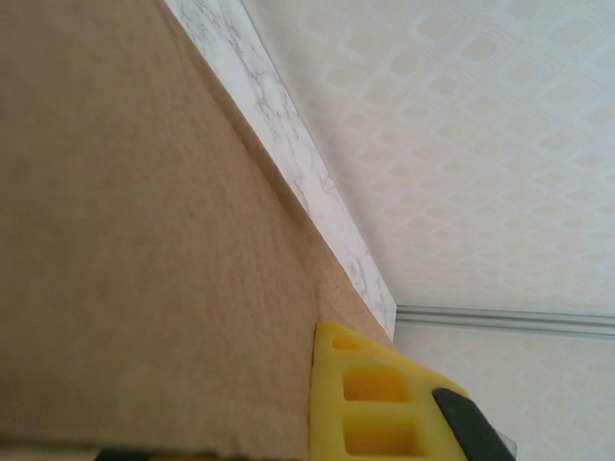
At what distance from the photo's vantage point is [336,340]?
0.082 meters

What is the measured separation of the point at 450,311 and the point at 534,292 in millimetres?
192

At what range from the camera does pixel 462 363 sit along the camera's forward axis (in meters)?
0.794

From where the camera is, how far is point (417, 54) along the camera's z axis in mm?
368

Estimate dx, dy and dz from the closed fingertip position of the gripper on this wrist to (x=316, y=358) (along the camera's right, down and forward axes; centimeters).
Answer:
(0.1, -0.4, -2.1)

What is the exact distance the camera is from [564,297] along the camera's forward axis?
68.8 centimetres

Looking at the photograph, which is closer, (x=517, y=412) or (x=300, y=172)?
(x=300, y=172)

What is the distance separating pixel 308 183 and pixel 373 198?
0.161 meters

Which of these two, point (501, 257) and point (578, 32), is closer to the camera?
point (578, 32)

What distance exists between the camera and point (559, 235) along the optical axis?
542 mm

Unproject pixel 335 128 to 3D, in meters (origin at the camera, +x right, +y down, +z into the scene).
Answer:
(0.038, -0.128, 0.477)

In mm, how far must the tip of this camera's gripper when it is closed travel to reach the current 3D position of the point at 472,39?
353

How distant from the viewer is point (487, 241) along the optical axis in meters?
0.599

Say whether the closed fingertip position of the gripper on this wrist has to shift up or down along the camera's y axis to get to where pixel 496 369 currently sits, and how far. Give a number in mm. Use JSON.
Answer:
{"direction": "down", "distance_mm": 257}

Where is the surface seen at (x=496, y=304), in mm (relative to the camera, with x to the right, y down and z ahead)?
(397, 159, 780)

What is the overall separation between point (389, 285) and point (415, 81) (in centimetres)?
49.4

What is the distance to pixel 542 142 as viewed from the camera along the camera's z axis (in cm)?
41.4

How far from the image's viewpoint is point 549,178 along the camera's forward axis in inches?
17.87

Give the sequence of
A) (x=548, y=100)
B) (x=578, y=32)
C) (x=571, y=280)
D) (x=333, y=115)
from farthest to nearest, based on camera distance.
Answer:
(x=571, y=280) > (x=333, y=115) > (x=548, y=100) > (x=578, y=32)

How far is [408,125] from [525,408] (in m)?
0.608

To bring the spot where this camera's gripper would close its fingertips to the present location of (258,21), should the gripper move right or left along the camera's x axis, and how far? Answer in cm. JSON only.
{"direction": "left", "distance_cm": 4.8}

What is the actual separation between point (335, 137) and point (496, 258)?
1.185 feet

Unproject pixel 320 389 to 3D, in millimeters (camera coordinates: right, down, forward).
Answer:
(2, 27, 63)

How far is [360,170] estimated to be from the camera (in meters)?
0.533

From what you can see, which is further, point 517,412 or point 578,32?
point 517,412

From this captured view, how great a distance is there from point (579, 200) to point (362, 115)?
297 mm

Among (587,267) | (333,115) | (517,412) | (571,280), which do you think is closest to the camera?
(333,115)
